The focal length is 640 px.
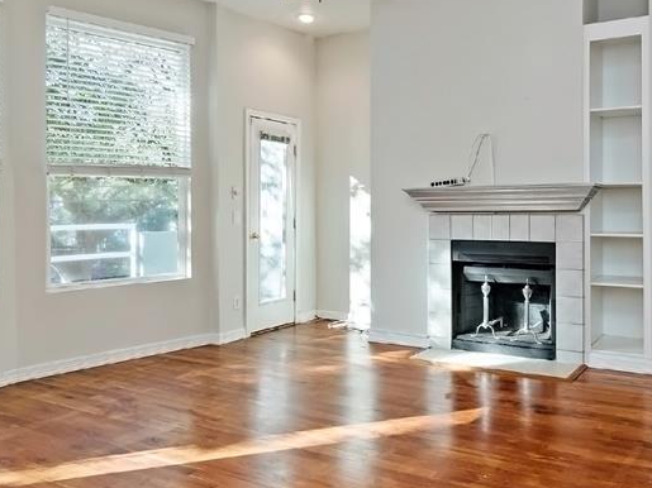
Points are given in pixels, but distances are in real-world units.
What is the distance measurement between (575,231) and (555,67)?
1.29 metres

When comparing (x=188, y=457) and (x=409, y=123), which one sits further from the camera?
(x=409, y=123)

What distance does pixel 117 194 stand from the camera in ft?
18.2

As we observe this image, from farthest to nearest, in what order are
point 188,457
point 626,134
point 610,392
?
1. point 626,134
2. point 610,392
3. point 188,457

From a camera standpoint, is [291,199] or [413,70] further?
[291,199]

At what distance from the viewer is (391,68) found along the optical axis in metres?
5.65

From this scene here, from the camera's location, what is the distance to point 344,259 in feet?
22.7

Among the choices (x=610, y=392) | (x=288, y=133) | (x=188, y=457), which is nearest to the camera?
(x=188, y=457)

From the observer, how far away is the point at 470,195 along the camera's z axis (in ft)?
16.6

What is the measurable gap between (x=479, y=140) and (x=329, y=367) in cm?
215

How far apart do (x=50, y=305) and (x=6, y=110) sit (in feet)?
4.72

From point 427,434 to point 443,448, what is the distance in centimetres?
21

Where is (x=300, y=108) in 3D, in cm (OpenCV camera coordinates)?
(-25, -144, 683)

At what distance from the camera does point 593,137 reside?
4.77m

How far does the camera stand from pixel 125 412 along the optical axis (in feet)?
13.7

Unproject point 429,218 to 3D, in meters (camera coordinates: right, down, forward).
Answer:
(0.90, -0.23, 5.49)

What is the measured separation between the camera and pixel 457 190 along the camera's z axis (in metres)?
5.08

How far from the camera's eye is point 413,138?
5.57 m

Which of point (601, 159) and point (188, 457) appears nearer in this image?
point (188, 457)

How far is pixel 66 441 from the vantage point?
12.2 feet

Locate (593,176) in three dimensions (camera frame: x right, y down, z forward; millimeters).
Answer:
(2098, -528, 4785)

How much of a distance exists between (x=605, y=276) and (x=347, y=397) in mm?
2379

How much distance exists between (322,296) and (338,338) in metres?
1.11
